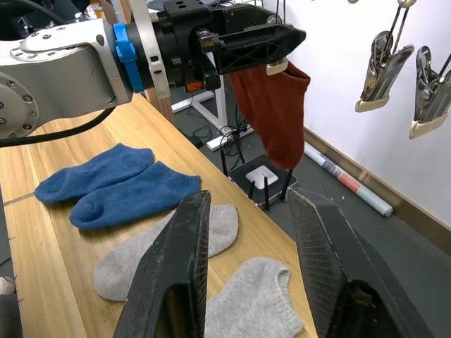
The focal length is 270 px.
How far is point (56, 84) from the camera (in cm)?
18.3
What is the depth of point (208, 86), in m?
0.215
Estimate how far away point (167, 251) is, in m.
0.067
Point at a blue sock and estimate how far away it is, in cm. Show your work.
Pixel: (121, 162)
Edges: (38, 199), (149, 149)
Size in pixels = sqrt((149 - 38)^2 + (199 - 149)^2) = 122 px
Physical size ≈ 18.1 cm
Distance from the camera = focal length * physical size / size in pixels = 270 * 18.1 / 122 = 40.1 cm
